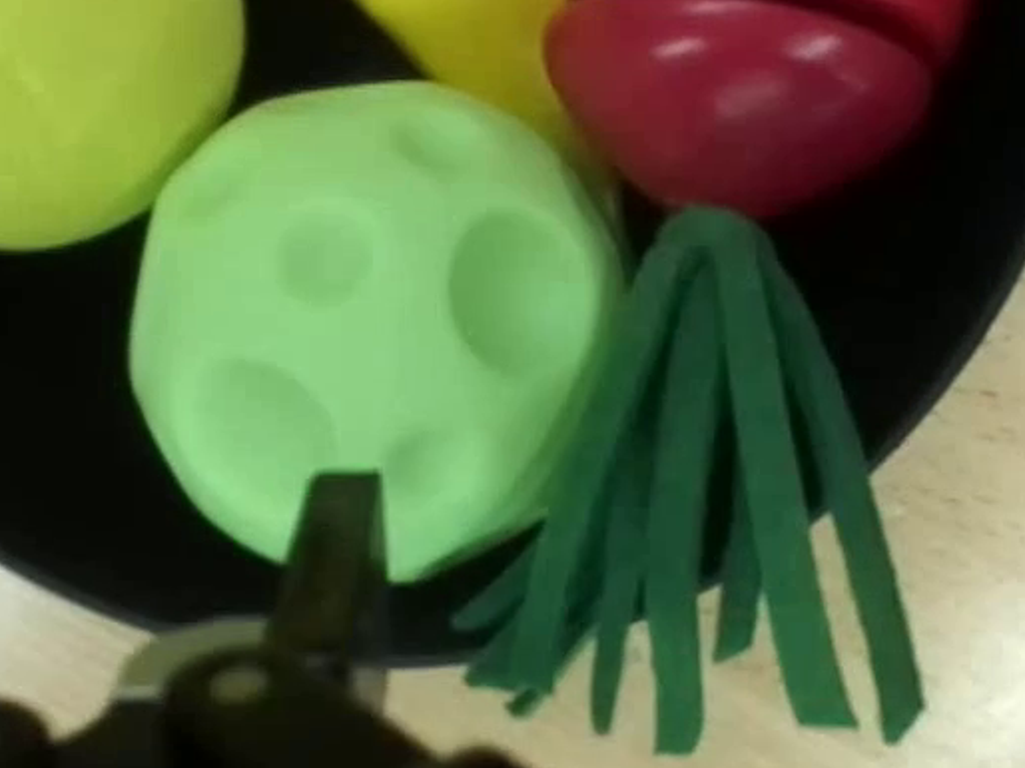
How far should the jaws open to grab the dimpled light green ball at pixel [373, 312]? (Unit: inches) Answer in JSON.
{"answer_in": 2.1}
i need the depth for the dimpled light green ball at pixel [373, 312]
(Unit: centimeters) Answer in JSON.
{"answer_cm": 16.4}
